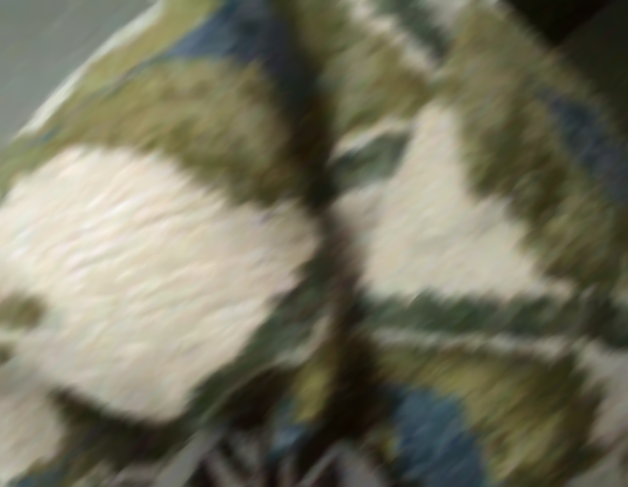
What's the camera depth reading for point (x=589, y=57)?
The depth is 11.6 in.

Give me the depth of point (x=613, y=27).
I'd say 11.0 in.

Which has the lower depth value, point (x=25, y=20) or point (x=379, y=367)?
Point (x=379, y=367) is closest.

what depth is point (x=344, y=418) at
It's 3.6 in away.

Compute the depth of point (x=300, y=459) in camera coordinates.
Depth: 3.3 in.

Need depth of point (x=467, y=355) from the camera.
3.6 in or so.

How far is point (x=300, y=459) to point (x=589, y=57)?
Roughly 13.7 in in a straight line.

